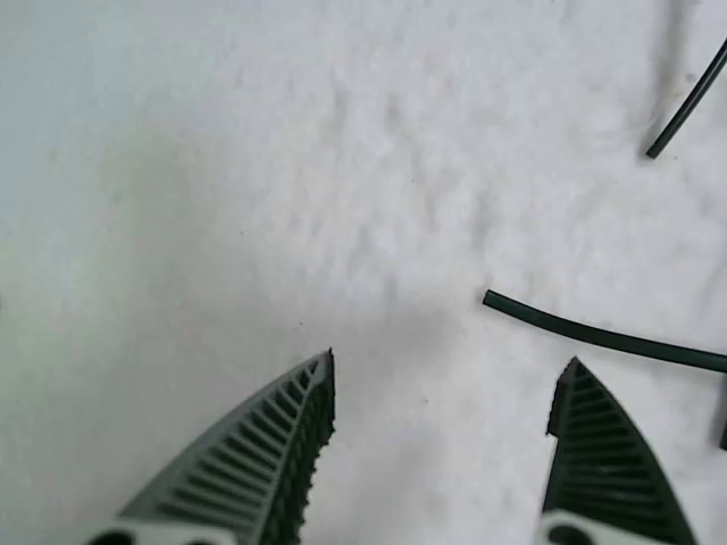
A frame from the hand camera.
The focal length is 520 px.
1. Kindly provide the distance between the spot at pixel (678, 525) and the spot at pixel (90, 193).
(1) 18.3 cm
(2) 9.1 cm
1
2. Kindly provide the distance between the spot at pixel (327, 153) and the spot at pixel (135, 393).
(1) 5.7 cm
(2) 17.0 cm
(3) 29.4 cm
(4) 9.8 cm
4
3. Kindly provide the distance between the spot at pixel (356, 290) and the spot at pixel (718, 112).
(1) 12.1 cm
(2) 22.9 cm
1
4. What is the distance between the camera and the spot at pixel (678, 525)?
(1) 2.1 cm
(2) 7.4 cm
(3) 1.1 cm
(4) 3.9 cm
2
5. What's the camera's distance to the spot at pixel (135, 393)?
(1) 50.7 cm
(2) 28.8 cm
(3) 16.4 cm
3
